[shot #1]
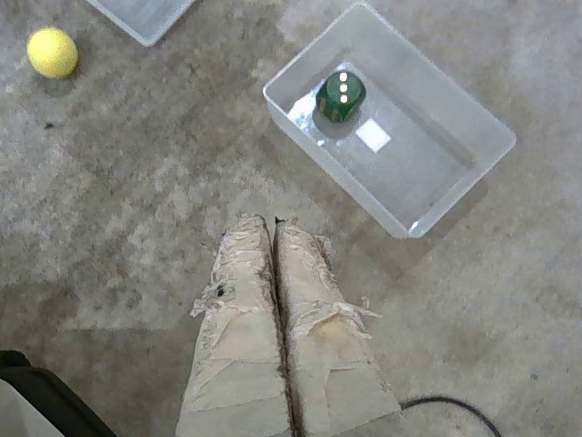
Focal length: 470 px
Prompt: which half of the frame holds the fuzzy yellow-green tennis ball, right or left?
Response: Left

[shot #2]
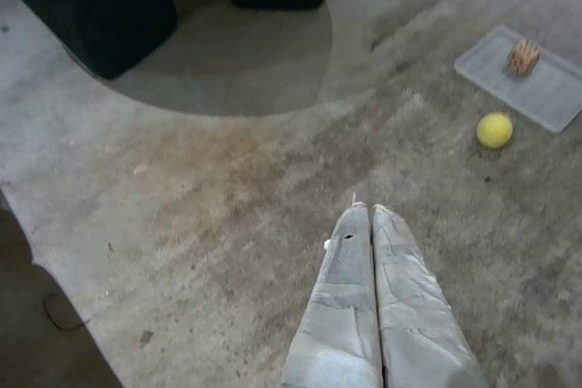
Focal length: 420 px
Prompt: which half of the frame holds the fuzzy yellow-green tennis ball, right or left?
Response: Right

